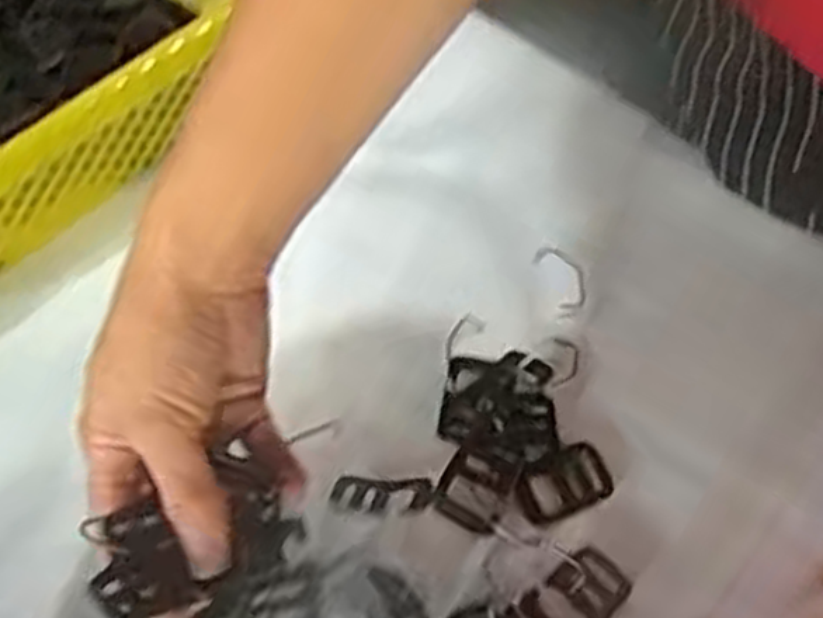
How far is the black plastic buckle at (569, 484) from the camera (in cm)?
49.3
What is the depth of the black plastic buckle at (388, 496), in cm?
48.5
